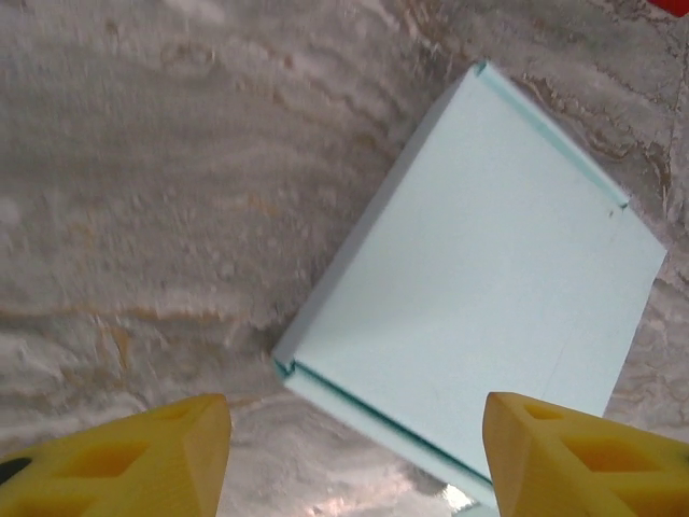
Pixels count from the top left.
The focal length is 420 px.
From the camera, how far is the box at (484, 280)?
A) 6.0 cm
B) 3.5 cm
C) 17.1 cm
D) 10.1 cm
C)
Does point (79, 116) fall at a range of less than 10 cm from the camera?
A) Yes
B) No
B)
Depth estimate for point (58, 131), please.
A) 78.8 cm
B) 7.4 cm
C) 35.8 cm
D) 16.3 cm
D)
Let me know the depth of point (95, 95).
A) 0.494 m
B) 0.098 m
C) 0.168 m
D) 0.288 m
C)
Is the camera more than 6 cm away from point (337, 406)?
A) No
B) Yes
B)
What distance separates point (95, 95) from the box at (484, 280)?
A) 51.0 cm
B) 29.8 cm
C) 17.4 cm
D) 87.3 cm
C)
